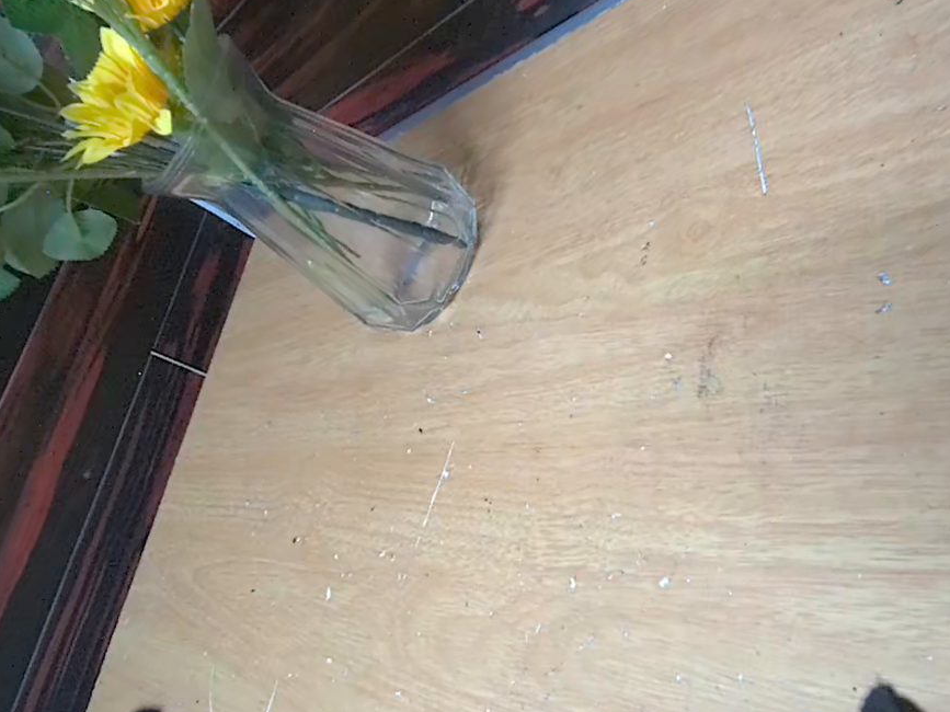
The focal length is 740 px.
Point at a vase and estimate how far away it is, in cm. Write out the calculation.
Position in the image: (361, 213)
Opposite edges: (192, 122), (464, 280)
Size in pixels = √((464 - 192)² + (280 - 122)²) = 315 px
Actual size ≈ 17.7 cm
Depth = focal length × actual size / size in pixels = 740 × 17.7 / 315 = 41.6 cm
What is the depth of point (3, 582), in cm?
69.1
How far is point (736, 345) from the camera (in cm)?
30.2
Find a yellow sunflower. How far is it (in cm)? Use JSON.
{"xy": [119, 107], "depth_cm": 36.5}
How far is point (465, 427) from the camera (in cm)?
41.2
